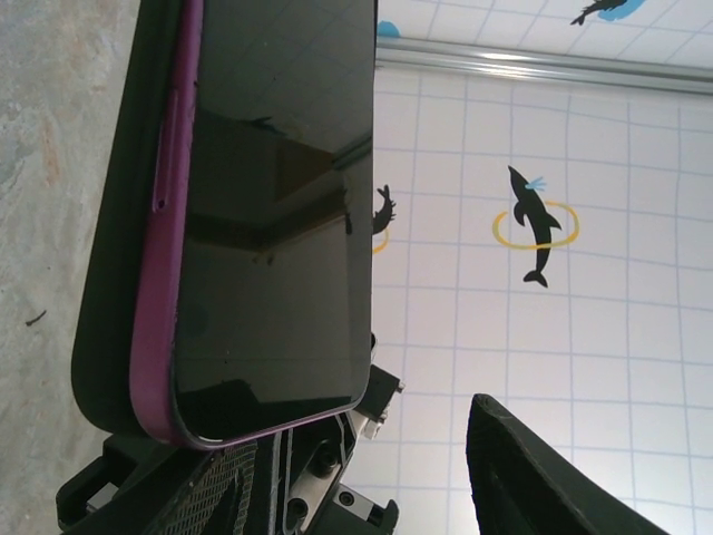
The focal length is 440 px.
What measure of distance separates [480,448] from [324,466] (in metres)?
0.073

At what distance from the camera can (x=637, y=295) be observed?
0.659m

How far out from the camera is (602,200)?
67.8cm

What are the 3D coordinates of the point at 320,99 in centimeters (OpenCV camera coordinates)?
(-0.8, -3.6, 9.4)

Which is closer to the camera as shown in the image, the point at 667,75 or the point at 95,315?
the point at 95,315

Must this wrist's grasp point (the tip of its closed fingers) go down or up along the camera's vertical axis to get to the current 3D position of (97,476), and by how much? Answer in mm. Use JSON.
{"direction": "down", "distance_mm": 36}

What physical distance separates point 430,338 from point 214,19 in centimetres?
59.2

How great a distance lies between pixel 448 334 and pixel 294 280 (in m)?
0.575

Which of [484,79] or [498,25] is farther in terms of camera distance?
[484,79]

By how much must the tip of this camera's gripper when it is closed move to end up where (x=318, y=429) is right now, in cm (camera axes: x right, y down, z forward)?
(-1.4, 2.0, 5.0)

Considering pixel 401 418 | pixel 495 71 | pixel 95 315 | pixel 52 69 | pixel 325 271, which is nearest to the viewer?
pixel 95 315

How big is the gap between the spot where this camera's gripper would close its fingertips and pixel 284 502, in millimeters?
37

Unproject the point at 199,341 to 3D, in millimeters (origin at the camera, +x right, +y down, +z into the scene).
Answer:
(-22, 10, 61)

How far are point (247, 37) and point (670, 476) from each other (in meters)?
0.798

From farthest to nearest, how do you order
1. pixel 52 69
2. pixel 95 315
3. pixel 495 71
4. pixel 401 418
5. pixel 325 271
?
1. pixel 495 71
2. pixel 401 418
3. pixel 52 69
4. pixel 325 271
5. pixel 95 315

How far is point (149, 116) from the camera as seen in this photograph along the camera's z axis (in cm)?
6.2

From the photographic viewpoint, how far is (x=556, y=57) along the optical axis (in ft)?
2.213

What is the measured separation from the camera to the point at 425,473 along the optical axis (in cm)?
60.0

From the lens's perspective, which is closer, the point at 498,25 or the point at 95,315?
the point at 95,315

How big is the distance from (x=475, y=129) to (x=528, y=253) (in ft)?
0.686

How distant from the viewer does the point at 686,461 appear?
0.627 meters

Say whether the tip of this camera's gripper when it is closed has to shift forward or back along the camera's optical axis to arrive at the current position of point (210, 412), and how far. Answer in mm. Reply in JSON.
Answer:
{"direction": "back", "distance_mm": 32}

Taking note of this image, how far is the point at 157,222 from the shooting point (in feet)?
0.198

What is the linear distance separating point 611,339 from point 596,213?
19.3 cm

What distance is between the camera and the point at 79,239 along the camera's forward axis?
1.409ft

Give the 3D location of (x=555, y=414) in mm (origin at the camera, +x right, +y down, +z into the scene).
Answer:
(288, 208, 625)

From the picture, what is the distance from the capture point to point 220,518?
7.9 centimetres
